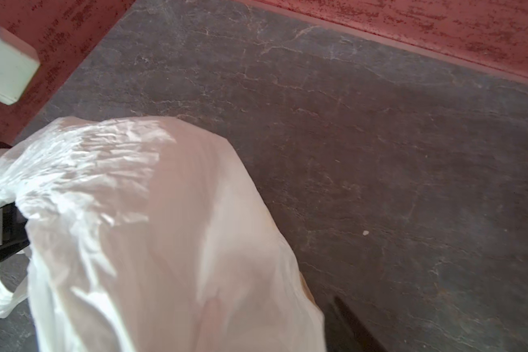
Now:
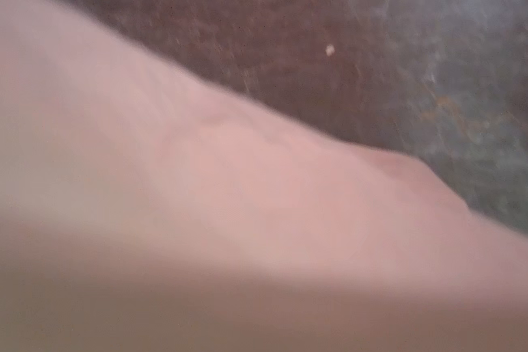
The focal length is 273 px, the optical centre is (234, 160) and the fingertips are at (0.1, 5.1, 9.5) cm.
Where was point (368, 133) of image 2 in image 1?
[382, 297]
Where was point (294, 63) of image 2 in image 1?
[340, 234]
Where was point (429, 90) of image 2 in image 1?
[433, 280]
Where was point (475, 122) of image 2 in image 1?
[466, 315]
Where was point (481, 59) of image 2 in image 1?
[477, 271]
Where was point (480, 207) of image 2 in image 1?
out of view
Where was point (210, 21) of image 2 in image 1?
[294, 195]
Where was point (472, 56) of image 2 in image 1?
[470, 266]
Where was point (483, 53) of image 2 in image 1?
[479, 267]
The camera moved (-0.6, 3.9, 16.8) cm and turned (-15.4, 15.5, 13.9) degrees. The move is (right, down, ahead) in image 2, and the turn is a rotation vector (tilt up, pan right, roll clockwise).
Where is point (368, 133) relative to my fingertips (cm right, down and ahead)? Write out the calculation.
In image 1: (382, 297)
Lens distortion: small
Corrected for the turn = (382, 297) rotated by (15.4, -15.5, -13.9) degrees = (305, 182)
Shift in x = 305 - 368 = -63 px
Pixels from centre = 305 - 234 = 71 px
Depth = (focal length * move right - pixels from centre * move ahead) / shift = (273 * (-0.6) - 71 * 16.8) / (-63) = (-163.8 - 1192.8) / (-63) = -1356.6 / (-63) = 21.5 cm
Right of the camera = (x - centre x) * depth / focal length = (368 - 234) * 21.5 / 273 = 10.6 cm
Down from the camera = (y - centre y) * depth / focal length = (133 - 160) * 21.5 / 273 = -2.1 cm
From the fingertips = (right, down, depth) - fingertips = (10.6, -2.1, 21.5) - (0.1, 5.1, 9.5) = (10.5, -7.2, 12.0) cm
Is that point where the fingertips would close? no
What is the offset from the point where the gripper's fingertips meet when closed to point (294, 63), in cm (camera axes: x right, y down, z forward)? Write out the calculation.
In image 1: (340, 234)
Lens distortion: small, but non-square pixels can throw off triangulation
Depth by eye ~ 22.2 cm
Right of the camera ~ 4.8 cm
Down from the camera ~ -7.4 cm
From the fingertips = (right, down, depth) - fingertips = (4.8, -7.4, 22.2) - (0.1, 5.1, 9.5) = (4.7, -12.5, 12.7) cm
Is that point where the fingertips would close? no
